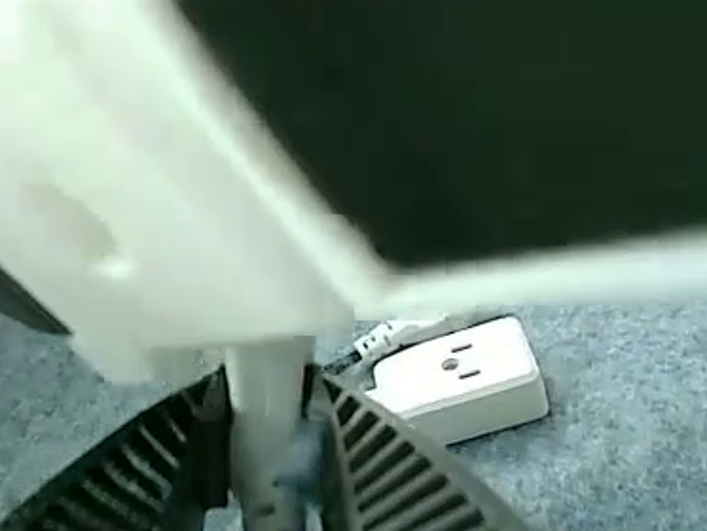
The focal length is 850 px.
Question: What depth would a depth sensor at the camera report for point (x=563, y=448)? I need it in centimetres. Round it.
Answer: 26 centimetres.

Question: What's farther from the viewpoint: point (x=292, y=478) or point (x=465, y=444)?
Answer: Point (x=465, y=444).

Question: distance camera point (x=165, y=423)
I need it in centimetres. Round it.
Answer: 12 centimetres.

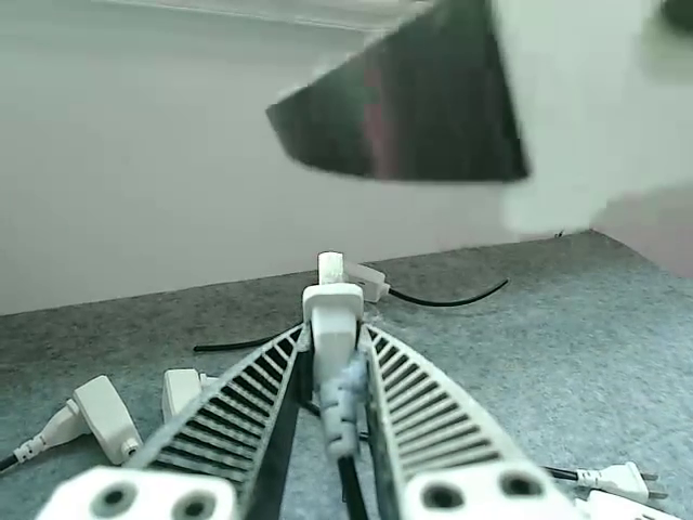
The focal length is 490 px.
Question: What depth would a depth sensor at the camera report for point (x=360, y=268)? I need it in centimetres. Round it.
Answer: 47 centimetres.

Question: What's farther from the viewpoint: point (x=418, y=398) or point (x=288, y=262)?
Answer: Point (x=288, y=262).

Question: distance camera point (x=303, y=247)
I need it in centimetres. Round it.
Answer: 50 centimetres.

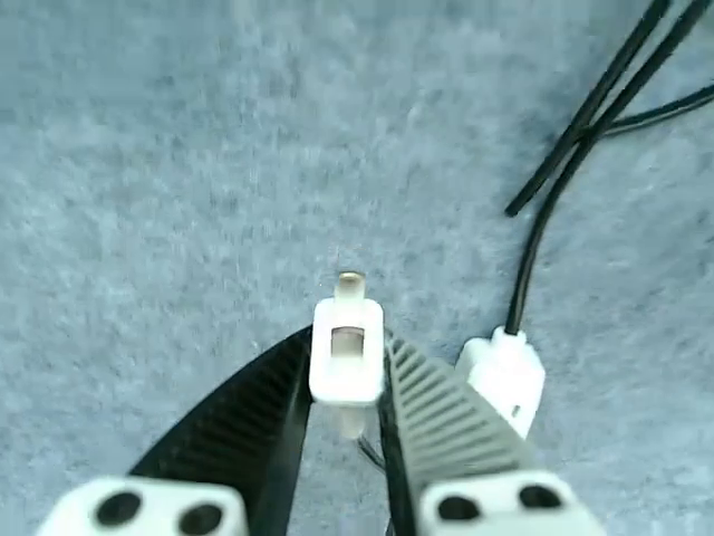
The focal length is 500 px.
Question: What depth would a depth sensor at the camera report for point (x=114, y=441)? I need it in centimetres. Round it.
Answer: 23 centimetres.

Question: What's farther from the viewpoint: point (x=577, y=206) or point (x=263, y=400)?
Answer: Point (x=577, y=206).

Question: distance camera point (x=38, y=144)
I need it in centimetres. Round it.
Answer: 16 centimetres.

